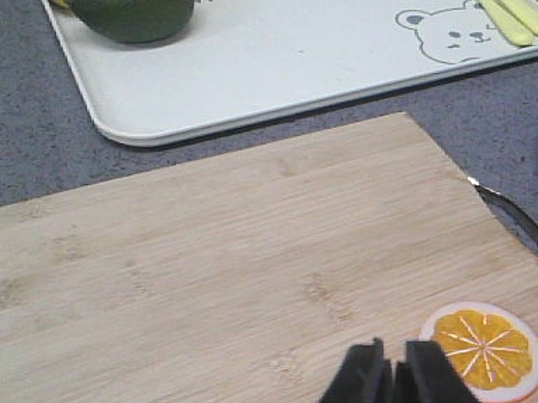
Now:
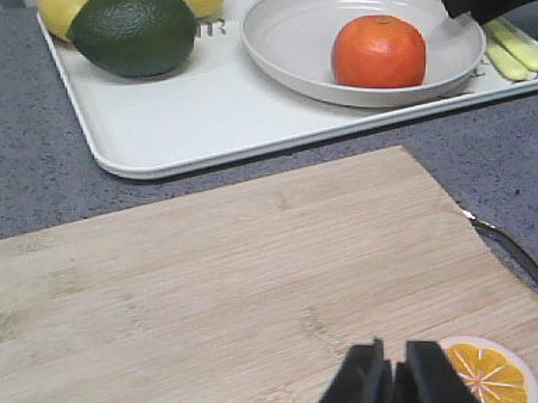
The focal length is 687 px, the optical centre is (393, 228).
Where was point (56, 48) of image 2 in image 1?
[54, 14]
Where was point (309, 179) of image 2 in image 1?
[312, 145]
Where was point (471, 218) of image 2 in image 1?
[476, 185]
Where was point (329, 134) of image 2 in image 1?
[332, 100]
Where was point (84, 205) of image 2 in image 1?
[86, 172]
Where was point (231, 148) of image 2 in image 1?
[232, 114]
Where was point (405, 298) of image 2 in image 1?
[409, 264]
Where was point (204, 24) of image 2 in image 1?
out of view
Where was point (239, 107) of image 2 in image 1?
[240, 73]
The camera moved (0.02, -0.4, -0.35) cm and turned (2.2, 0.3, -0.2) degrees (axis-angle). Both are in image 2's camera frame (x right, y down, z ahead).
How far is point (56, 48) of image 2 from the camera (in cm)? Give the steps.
Same point in image 1: (54, 14)
Lens distortion: small
With the camera's turn undone = (54, 14) rotated by (-2.2, -0.3, 0.2) degrees = (54, 41)
Parallax in y = 41 - 48 = -7 px, too small to triangulate
Depth ≈ 54.2 cm
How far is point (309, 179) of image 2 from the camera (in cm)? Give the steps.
Same point in image 1: (312, 145)
Lens distortion: small
With the camera's turn undone = (312, 145) rotated by (-2.2, -0.3, 0.2) degrees = (309, 171)
Parallax in y = 171 - 179 = -8 px, too small to triangulate
Depth ≈ 42.8 cm
